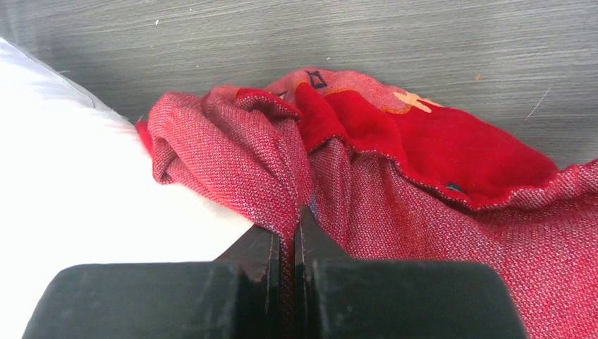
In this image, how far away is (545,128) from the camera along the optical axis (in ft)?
0.875

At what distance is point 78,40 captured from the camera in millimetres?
403

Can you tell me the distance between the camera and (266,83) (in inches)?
13.21

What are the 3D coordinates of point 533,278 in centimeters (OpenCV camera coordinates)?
(11.2, 4.9, 14.2)

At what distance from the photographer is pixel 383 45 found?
29.5 cm

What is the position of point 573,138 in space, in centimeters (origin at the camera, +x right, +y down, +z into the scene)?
(24.2, -3.1, 26.2)

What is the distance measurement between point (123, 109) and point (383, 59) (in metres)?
0.331

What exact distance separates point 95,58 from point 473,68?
1.471 ft

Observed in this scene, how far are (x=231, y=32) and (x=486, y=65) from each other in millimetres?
260

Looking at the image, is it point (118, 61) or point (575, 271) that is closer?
point (575, 271)

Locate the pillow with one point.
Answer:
(71, 162)

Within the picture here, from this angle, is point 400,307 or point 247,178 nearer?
point 400,307

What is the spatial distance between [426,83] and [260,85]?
171mm

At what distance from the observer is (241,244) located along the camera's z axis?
0.300 feet

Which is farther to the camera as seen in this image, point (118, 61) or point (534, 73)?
point (118, 61)

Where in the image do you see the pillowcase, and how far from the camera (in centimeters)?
(395, 177), 18.5 centimeters

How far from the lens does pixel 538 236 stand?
153mm

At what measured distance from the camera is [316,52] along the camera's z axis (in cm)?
31.5

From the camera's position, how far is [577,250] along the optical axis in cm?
14.6
